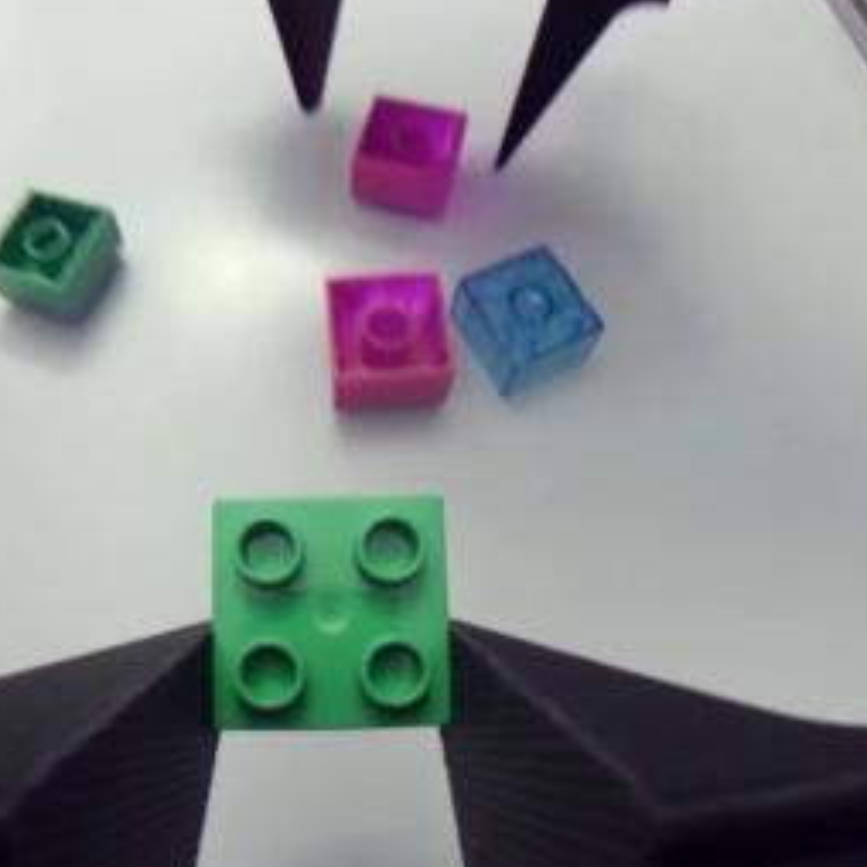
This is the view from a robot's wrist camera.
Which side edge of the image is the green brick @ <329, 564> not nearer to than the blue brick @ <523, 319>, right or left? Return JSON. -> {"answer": "right"}
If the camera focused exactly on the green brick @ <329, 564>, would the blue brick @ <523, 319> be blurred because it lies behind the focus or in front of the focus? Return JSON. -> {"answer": "behind the focus"}
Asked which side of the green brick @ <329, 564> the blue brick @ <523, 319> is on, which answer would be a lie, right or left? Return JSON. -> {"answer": "left"}
